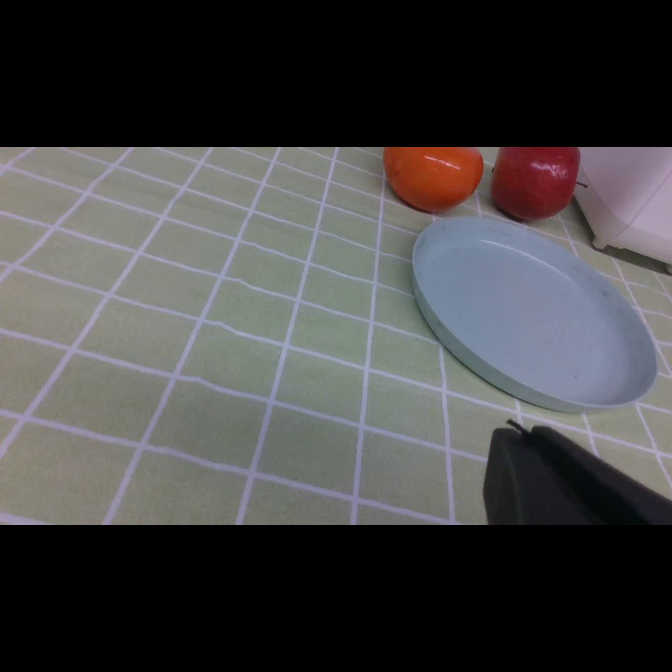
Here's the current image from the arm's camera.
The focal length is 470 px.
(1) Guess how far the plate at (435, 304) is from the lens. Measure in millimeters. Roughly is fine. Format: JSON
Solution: {"answer_mm": 328}
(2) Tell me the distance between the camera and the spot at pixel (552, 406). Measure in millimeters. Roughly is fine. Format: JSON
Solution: {"answer_mm": 288}
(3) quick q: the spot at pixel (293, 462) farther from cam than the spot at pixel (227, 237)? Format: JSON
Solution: {"answer": false}
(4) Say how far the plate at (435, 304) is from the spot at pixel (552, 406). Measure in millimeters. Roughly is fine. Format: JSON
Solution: {"answer_mm": 99}
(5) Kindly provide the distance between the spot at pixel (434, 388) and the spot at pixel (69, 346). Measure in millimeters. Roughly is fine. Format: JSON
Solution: {"answer_mm": 192}
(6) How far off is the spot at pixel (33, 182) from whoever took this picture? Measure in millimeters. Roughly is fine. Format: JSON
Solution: {"answer_mm": 291}
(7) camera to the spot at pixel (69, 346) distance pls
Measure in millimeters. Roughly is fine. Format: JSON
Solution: {"answer_mm": 224}
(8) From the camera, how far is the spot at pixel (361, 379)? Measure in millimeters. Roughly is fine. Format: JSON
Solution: {"answer_mm": 265}
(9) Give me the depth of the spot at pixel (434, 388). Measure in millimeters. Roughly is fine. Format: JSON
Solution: {"answer_mm": 277}
